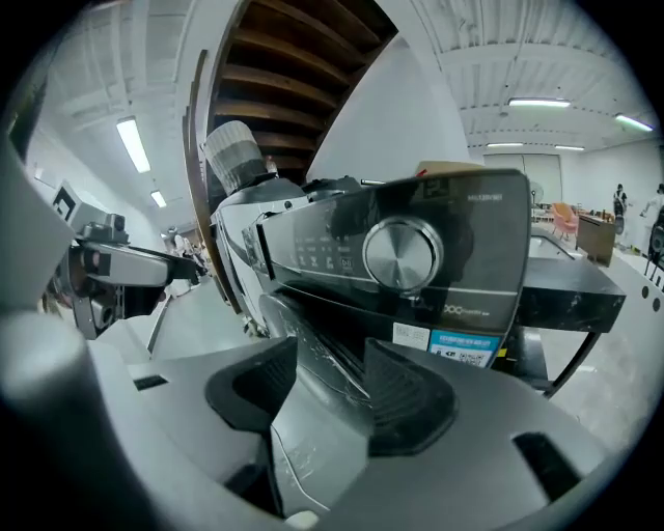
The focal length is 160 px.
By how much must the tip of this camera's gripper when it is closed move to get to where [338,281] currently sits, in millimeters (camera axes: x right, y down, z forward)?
(12, -30, 89)

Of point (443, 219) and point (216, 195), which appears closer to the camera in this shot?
point (443, 219)

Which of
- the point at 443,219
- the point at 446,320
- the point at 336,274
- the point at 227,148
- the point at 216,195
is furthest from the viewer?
the point at 216,195

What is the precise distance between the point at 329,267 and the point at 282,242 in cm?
11.0

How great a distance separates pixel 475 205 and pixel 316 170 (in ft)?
6.902

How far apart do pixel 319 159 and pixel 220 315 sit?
231.3 centimetres

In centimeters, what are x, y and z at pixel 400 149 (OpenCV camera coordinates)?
(62.1, -106.4, 121.3)

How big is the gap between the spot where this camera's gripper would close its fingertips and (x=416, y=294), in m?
0.091

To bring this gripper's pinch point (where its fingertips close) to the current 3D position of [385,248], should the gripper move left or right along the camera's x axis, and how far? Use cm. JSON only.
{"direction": "right", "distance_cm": 5.0}

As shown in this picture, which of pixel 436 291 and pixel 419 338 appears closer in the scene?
pixel 436 291

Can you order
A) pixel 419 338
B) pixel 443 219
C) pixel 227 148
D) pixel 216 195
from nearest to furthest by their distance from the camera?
1. pixel 443 219
2. pixel 419 338
3. pixel 227 148
4. pixel 216 195

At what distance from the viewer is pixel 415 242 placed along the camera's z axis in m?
0.108

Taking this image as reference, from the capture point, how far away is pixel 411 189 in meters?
0.111

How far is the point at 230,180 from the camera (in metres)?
0.821

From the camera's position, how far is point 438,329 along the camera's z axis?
0.129 metres

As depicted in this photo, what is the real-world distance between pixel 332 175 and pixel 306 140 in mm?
527

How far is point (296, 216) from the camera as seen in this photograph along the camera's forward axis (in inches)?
8.22

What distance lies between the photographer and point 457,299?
11.2 cm

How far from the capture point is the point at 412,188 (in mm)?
111

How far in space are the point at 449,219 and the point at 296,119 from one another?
5.934ft

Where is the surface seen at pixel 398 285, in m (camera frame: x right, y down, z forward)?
(0.055, 0.019, 0.128)

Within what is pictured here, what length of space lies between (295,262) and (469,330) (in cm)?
24.2

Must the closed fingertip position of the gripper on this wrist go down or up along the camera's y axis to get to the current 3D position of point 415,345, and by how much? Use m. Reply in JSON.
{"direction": "down", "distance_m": 0.038}

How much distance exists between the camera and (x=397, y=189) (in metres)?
0.118

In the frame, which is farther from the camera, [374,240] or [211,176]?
[211,176]

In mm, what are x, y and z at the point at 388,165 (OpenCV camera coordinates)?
(527, -959, 1341)

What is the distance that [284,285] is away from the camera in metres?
0.303
